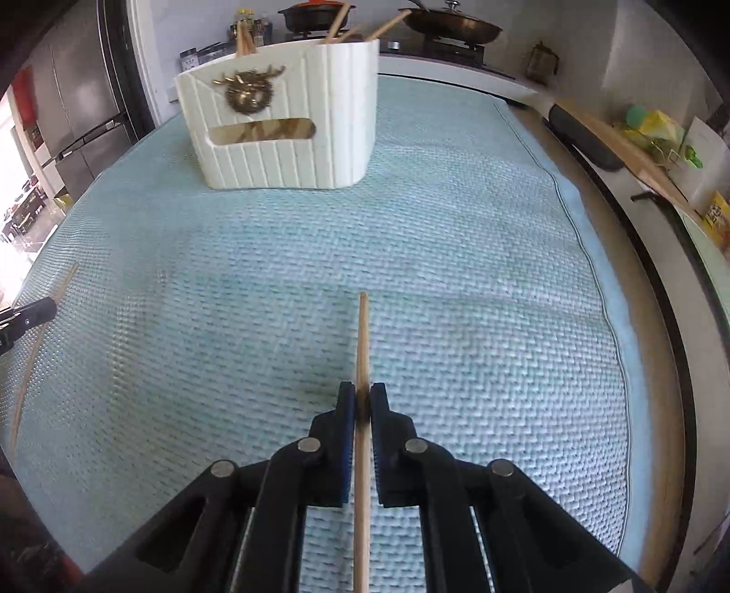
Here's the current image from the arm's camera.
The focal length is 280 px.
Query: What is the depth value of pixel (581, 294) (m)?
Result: 0.168
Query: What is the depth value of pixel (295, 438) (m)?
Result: 0.122
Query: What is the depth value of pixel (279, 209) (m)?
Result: 0.202
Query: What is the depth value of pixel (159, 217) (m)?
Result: 0.212
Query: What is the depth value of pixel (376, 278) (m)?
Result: 0.172
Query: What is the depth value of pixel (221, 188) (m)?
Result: 0.222
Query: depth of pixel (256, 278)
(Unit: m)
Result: 0.172
